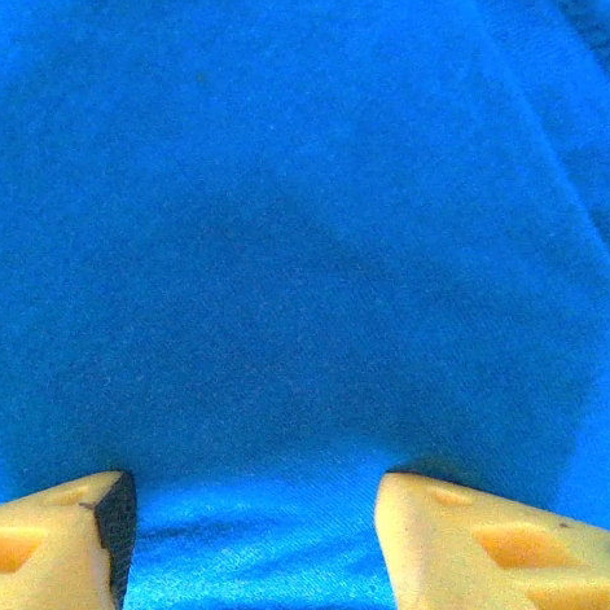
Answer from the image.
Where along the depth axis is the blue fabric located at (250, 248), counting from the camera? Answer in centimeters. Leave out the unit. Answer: 8.0
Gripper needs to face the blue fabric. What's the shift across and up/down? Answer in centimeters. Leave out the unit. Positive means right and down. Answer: (-0.1, -4.6)
